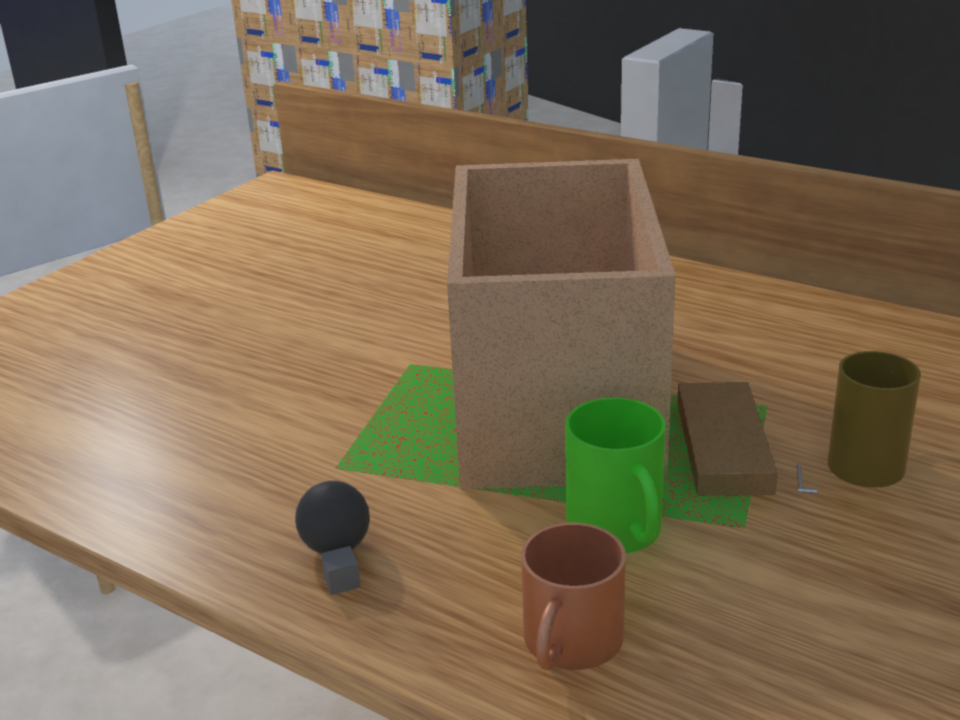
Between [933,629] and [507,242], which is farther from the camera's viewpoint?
[507,242]

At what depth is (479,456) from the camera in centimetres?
112.8

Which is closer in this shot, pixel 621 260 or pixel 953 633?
pixel 953 633

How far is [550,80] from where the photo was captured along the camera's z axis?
187.91 inches

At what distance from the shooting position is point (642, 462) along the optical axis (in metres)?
1.007

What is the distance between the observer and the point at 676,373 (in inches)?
52.05

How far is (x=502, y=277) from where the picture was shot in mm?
1046

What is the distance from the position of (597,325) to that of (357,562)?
0.301 m

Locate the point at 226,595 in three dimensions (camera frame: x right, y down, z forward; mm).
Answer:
(-219, 204, 1024)

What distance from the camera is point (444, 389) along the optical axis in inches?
51.68

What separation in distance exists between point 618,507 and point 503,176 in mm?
434

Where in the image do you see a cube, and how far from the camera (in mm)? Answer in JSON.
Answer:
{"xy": [340, 570], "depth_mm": 1010}

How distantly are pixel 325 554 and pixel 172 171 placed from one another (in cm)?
350.3

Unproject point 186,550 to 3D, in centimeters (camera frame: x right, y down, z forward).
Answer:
(-26.8, 17.4, 108.1)

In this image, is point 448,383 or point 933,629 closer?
point 933,629

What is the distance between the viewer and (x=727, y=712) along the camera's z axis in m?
0.883

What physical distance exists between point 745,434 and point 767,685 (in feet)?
1.028

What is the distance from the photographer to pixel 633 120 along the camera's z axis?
7.771 ft

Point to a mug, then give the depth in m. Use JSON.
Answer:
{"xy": [873, 418], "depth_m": 1.085}
